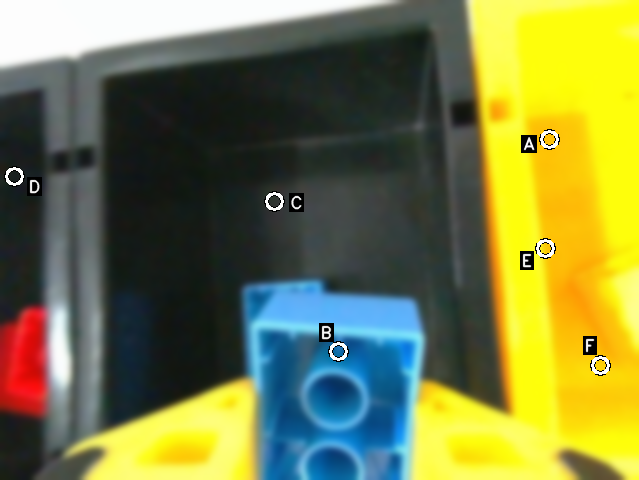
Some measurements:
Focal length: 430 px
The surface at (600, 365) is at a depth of 167mm.
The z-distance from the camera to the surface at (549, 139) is 178mm.
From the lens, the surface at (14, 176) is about 224mm away.
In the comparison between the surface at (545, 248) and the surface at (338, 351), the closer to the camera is the surface at (338, 351).
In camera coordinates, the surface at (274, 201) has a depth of 199mm.
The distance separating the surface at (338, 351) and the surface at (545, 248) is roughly 126mm.
